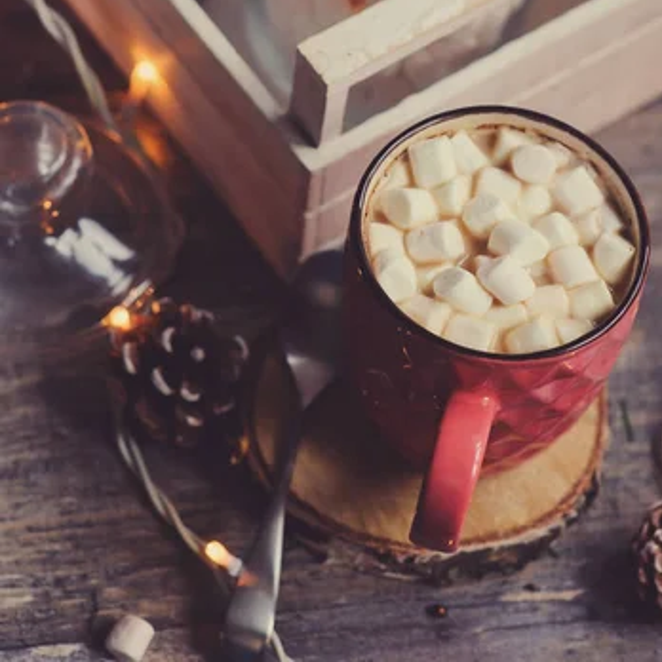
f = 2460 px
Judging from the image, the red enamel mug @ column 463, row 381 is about thirteen centimetres long.
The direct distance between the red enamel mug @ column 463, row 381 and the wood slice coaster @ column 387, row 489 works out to eight centimetres.
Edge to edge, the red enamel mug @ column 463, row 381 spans eight centimetres.
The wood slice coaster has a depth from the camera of seventy-seven centimetres.
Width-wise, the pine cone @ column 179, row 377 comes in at four centimetres.
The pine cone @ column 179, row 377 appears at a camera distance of seventy-nine centimetres.
